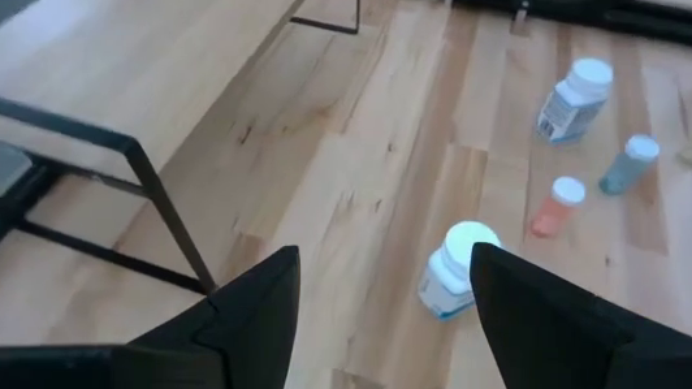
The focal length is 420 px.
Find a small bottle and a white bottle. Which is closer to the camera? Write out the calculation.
Small bottle: pixel (641, 152), depth ≈ 38.1 cm
White bottle: pixel (580, 94), depth ≈ 42.1 cm
Comparison: 38.1 < 42.1
Closer: small bottle
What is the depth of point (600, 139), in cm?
47.4
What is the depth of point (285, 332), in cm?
8.8
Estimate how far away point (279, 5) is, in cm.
35.0
